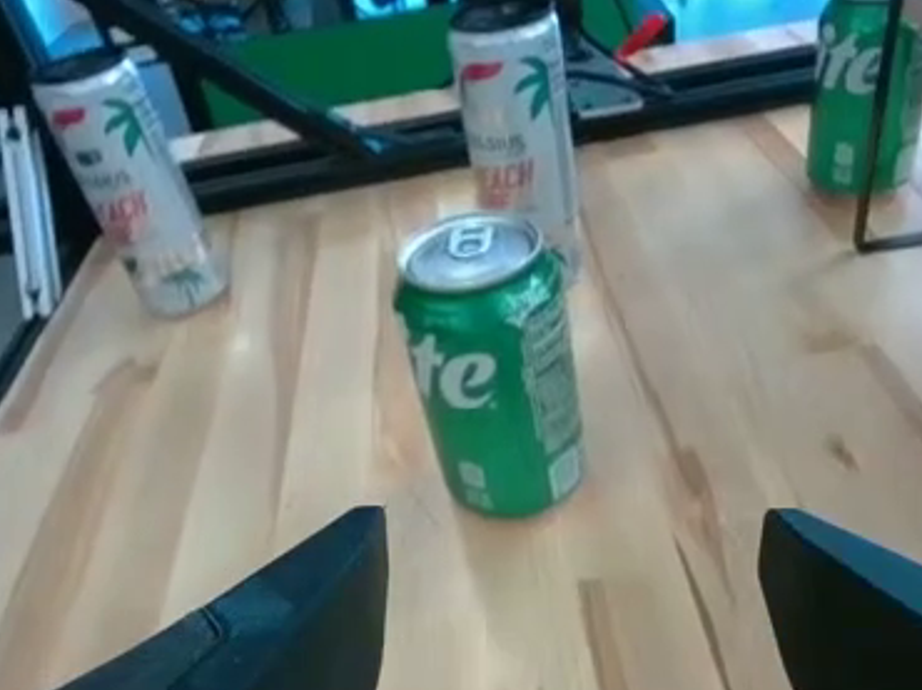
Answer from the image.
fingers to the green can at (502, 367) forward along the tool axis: 186 millimeters.
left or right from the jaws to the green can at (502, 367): Left.
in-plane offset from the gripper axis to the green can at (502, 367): Left by 18 millimeters, then down by 32 millimeters.
